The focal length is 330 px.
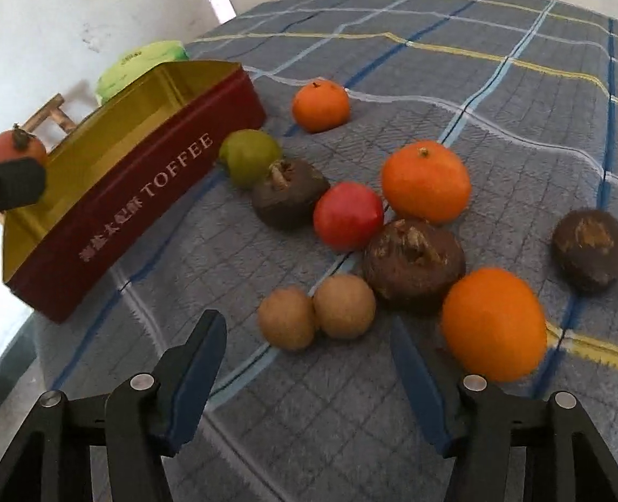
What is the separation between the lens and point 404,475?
3.60 inches

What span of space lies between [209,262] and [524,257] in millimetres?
156

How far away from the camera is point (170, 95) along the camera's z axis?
1.078 ft

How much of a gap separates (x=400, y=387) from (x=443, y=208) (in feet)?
0.248

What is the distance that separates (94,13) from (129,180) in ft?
3.370

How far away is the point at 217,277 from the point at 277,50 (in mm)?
306

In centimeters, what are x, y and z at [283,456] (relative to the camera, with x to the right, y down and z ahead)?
(-0.9, 7.6, 10.5)

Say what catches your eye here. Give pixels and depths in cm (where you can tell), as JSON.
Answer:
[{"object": "tomato", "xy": [15, 145]}, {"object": "tin", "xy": [133, 194], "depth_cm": 19.1}, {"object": "tissue pack", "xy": [141, 67]}]

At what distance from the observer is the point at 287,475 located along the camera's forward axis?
100mm

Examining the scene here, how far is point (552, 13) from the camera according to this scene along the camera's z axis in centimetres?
27.1

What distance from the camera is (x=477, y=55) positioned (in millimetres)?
230

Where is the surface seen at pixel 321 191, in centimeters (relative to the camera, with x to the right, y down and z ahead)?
(0.6, -2.9, 15.9)

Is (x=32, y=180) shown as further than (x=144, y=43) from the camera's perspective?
No

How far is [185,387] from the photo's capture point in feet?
0.253

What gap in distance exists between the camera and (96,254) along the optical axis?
18.8 centimetres

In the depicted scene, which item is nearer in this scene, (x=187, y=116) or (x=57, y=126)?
(x=187, y=116)

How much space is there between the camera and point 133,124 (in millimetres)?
316

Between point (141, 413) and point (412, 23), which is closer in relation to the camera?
point (141, 413)
